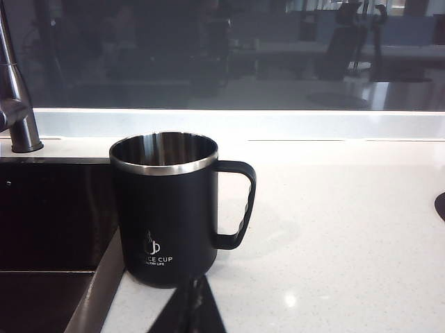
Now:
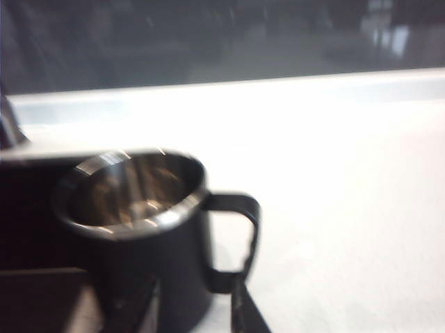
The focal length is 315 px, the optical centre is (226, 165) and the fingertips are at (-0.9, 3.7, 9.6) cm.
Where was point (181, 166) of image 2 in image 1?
[197, 141]
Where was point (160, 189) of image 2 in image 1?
[180, 155]
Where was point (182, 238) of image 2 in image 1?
[196, 186]
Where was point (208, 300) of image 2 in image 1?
[211, 252]
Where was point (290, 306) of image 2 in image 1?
[276, 267]
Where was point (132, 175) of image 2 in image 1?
[160, 143]
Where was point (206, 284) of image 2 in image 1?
[210, 239]
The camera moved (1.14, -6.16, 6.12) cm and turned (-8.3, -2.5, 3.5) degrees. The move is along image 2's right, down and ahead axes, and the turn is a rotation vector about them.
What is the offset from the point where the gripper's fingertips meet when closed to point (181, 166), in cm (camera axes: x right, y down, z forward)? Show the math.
In image 1: (197, 141)
Lens distortion: small
Without the rotation = (197, 141) rotated by (8.3, 2.5, -3.5) degrees = (208, 96)
Parallax in y = 96 - 166 = -70 px
Pixels from centre = 96 - 165 = -69 px
Depth = (focal length × move down - pixels from centre × move ahead) / parallax = (315 × (-6.16) - (-69) × 6.12) / (-70) = (-1940.4 - (-422.28)) / (-70) = -1518.12 / (-70) = 21.7 cm
Right of the camera = (x - centre x) × depth / focal length = (181 - 226) × 21.7 / 315 = -3.1 cm
Down from the camera = (y - centre y) × depth / focal length = (166 - 165) × 21.7 / 315 = 0.1 cm
Offset = (right, down, depth) - fingertips = (-3.1, 0.1, 21.7) - (-0.9, 3.7, 9.6) = (-2.2, -3.6, 12.1) cm
If I closed now, would that point be between the fingertips? no
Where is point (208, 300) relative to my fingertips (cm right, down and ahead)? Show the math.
In image 1: (211, 252)
Lens distortion: small
Without the rotation = (211, 252) rotated by (8.3, 2.5, -3.5) degrees = (229, 205)
Parallax in y = 205 - 300 = -95 px
Pixels from centre = 205 - 165 = 40 px
Depth = (focal length × move down - pixels from centre × move ahead) / parallax = (315 × (-6.16) - 40 × 6.12) / (-95) = (-1940.4 - 244.8) / (-95) = -2185.2 / (-95) = 23.0 cm
Right of the camera = (x - centre x) × depth / focal length = (208 - 226) × 23.0 / 315 = -1.3 cm
Down from the camera = (y - centre y) × depth / focal length = (300 - 165) × 23.0 / 315 = 9.9 cm
Offset = (right, down, depth) - fingertips = (-1.3, 9.9, 23.0) - (-0.9, 3.7, 9.6) = (-0.4, 6.2, 13.4) cm
If I closed now, would that point be between the fingertips? no
